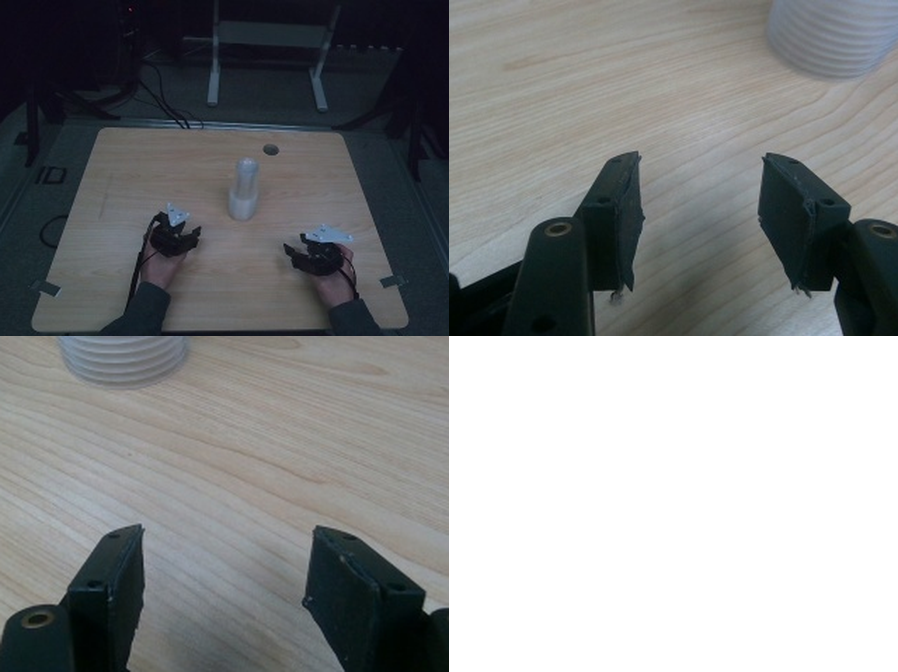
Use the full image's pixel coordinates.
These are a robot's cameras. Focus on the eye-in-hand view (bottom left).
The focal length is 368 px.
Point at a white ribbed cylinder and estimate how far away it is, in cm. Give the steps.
Location: (124, 357)
Edges: (64, 362), (183, 362)
Apparent size = 183 − 64 = 119 px
Real size ≈ 6.3 cm
Depth = focal length × real size ÷ apparent size = 368 × 6.3 ÷ 119 = 19.5 cm
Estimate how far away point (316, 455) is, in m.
0.166
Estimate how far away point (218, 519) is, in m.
0.146
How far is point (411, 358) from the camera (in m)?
0.207
